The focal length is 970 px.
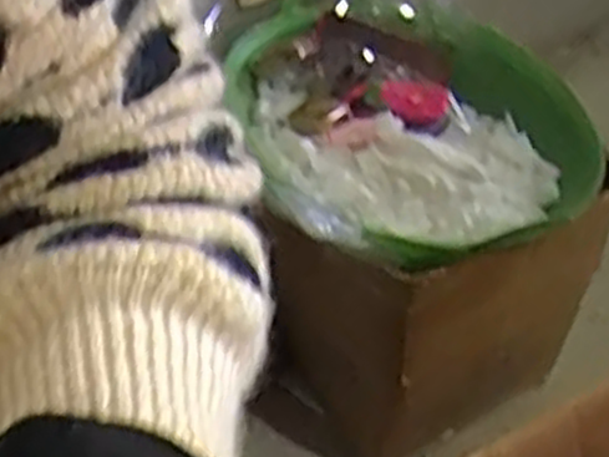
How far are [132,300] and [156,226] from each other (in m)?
0.028

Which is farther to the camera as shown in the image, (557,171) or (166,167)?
(557,171)

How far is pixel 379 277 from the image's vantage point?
87.1 centimetres

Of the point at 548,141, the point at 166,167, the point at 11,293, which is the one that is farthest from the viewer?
the point at 548,141

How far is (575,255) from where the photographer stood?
1.033m

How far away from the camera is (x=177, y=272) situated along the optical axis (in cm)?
27.3

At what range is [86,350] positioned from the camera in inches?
9.83

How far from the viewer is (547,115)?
40.58 inches

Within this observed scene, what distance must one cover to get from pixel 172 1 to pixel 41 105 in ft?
0.185

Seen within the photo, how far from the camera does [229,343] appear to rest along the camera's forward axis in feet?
0.929

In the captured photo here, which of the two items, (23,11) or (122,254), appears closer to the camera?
(23,11)

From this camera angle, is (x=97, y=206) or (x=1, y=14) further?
(x=97, y=206)

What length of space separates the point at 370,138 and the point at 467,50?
0.192 metres

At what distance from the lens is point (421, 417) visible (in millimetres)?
1016

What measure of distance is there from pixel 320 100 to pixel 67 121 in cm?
77.2

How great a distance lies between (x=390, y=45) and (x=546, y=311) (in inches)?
13.84

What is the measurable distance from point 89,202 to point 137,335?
0.048 m

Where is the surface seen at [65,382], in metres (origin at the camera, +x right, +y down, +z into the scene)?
(-0.059, 0.038, 0.242)

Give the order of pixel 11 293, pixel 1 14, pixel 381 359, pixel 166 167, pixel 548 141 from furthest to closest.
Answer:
pixel 548 141, pixel 381 359, pixel 166 167, pixel 11 293, pixel 1 14

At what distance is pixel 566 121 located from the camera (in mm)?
1010

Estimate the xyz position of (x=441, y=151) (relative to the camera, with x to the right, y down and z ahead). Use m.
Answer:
(0.136, -0.077, 0.963)

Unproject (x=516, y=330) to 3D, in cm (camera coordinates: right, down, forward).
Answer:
(23.8, 11.5, 108.4)

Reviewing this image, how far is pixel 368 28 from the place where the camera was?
1.095 meters
